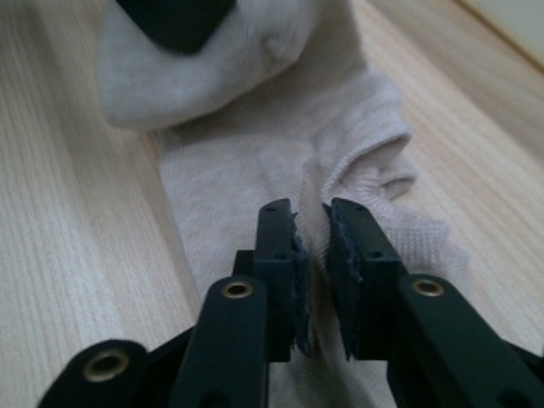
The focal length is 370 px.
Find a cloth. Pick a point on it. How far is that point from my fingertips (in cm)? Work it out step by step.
Where the fingertips would meet: at (309, 225), depth ~ 11.2 cm
Cloth: at (269, 109), depth ~ 12.9 cm
Ahead = object depth - fingertip depth = 12.9 - 11.2 = 1.7 cm
Right of the fingertips ~ -1.2 cm
Down from the fingertips ~ -3.9 cm
Total distance = sqrt(ahead**2 + right**2 + down**2) = sqrt(1.7**2 + (-1.2)**2 + (-3.9)**2) = 4.4 cm
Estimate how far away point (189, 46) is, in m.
0.10
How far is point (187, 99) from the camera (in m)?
0.11
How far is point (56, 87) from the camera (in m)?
0.15
